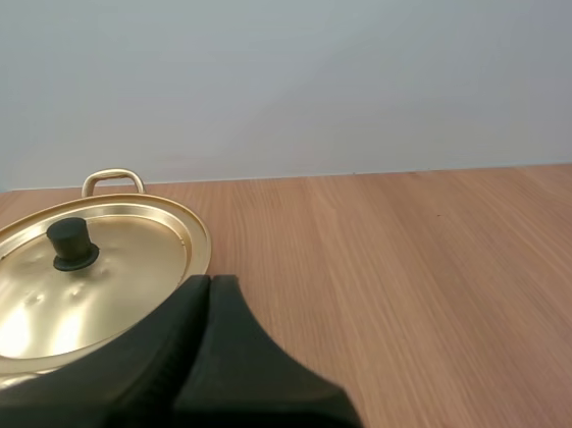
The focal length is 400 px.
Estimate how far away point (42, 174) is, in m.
0.497
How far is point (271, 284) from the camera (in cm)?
33.2
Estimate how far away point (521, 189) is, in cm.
44.9
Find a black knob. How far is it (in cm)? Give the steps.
Location: (72, 245)
Opposite edges: (66, 218), (78, 268)
Apparent size = √((78 − 66)² + (268 − 218)²) = 51 px
Real size ≈ 3.2 cm
Depth = focal length × real size / apparent size = 400 × 3.2 / 51 = 25.1 cm
